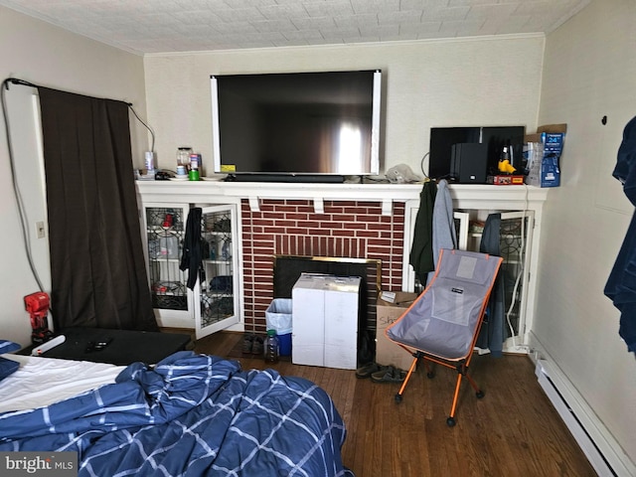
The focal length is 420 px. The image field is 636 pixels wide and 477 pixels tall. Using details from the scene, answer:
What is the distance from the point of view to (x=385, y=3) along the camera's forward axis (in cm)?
242

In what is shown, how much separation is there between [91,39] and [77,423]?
8.83 ft

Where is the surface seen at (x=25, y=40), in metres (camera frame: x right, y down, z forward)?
(-1.75, -1.19, 2.54)

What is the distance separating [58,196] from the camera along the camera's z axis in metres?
2.77

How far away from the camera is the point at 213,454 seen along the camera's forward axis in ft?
4.75

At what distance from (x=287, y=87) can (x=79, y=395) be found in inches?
96.7

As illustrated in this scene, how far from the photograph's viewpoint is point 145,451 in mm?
1483

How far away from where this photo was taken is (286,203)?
359cm

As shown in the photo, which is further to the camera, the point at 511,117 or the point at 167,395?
the point at 511,117

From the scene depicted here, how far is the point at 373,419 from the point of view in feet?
8.51

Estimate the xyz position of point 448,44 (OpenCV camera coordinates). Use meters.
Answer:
(0.98, -1.46, 3.18)

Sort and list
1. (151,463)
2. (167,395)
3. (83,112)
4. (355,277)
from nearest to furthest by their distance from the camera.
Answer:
(151,463) < (167,395) < (83,112) < (355,277)

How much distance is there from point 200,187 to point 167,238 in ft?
2.18

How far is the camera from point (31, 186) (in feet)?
8.61

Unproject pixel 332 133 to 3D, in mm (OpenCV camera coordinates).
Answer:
(109, -794, 3203)

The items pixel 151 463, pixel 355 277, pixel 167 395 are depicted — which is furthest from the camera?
pixel 355 277

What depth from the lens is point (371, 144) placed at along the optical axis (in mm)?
3156

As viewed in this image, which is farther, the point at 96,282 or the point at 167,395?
the point at 96,282

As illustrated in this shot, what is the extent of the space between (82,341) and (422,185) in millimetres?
2519

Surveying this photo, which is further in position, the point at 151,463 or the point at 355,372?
the point at 355,372

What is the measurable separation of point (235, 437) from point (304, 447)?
0.84ft

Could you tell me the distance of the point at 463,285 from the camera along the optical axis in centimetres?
285

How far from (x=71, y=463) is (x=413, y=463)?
161cm
